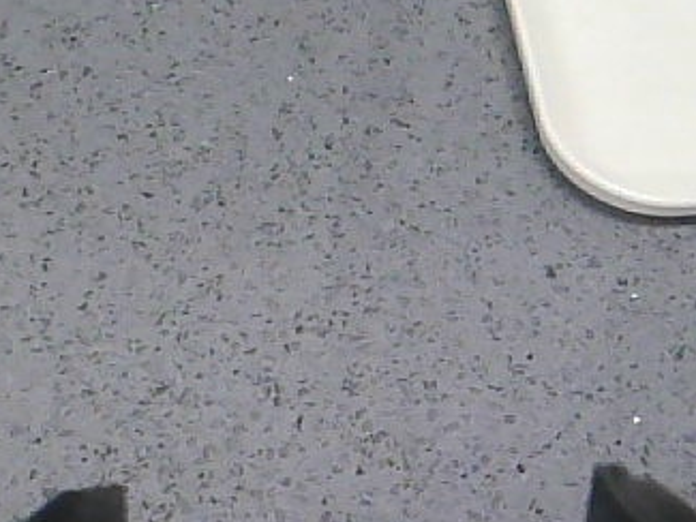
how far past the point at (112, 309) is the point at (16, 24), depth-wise 49 mm
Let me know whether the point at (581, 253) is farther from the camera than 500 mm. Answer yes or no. no
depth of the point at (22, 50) 318 mm
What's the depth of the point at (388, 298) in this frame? 283 mm
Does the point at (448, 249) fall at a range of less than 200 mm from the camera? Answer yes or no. no
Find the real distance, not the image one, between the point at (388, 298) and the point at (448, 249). 24 mm
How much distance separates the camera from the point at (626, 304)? 288 mm
